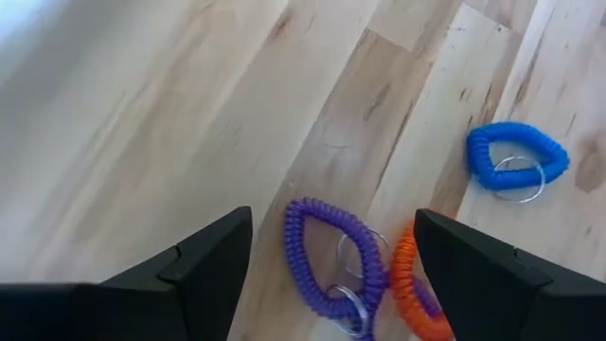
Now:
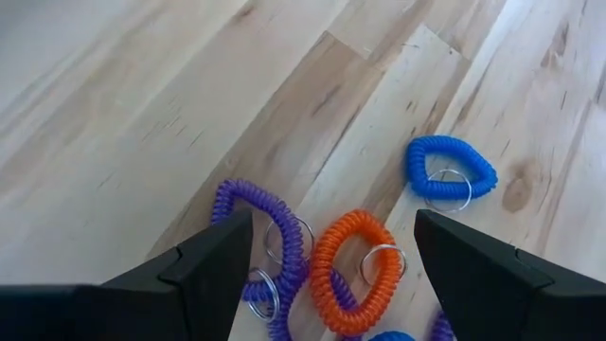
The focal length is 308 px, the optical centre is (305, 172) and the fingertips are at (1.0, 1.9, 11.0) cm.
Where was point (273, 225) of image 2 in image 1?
[346, 240]
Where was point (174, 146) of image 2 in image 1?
[237, 172]
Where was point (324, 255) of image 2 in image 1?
[403, 264]
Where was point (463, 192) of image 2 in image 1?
[535, 179]
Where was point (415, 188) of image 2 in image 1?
[482, 181]
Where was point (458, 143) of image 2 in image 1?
[521, 127]
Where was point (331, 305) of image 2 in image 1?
[420, 315]
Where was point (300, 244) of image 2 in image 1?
[379, 257]
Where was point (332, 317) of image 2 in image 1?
[423, 327]
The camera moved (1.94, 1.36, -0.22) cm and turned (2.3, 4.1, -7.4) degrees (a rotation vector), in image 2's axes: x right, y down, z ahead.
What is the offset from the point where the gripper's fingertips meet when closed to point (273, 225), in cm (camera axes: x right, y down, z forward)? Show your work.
Same point in image 1: (346, 240)
Lens distortion: small
With the camera's turn undone = (346, 240) rotated by (-2.3, -4.1, 7.4) degrees = (314, 256)
Parallax in x = 314 - 273 = 41 px
Pixels from centre = 314 - 305 = 9 px
Depth = (focal length · move right - pixels from centre · move ahead) / parallax = (308 · 1.94 - 9 · (-0.22)) / 41 = (597.52 - (-1.98)) / 41 = 599.5 / 41 = 14.6 cm
Right of the camera = (x - centre x) · depth / focal length = (273 - 305) · 14.6 / 308 = -1.5 cm
Down from the camera = (y - centre y) · depth / focal length = (225 - 172) · 14.6 / 308 = 2.5 cm
Offset = (right, down, depth) - fingertips = (-1.5, 2.5, 14.6) - (1.0, 1.9, 11.0) = (-2.5, 0.6, 3.6) cm
Is that point where the fingertips would close? no
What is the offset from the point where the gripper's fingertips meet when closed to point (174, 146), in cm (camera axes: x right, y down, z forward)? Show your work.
Same point in image 1: (237, 172)
Lens distortion: small
With the camera's turn undone = (237, 172) rotated by (-2.3, -4.1, 7.4) degrees = (213, 174)
Parallax in x = 213 - 174 = 39 px
Pixels from centre = 213 - 305 = -92 px
Depth = (focal length · move right - pixels from centre · move ahead) / parallax = (308 · 1.94 - (-92) · (-0.22)) / 39 = (597.52 - 20.24) / 39 = 577.28 / 39 = 14.8 cm
Right of the camera = (x - centre x) · depth / focal length = (174 - 305) · 14.8 / 308 = -6.3 cm
Down from the camera = (y - centre y) · depth / focal length = (146 - 172) · 14.8 / 308 = -1.2 cm
Offset = (right, down, depth) - fingertips = (-6.3, -1.2, 14.8) - (1.0, 1.9, 11.0) = (-7.3, -3.1, 3.8) cm
Is that point where the fingertips would close? no
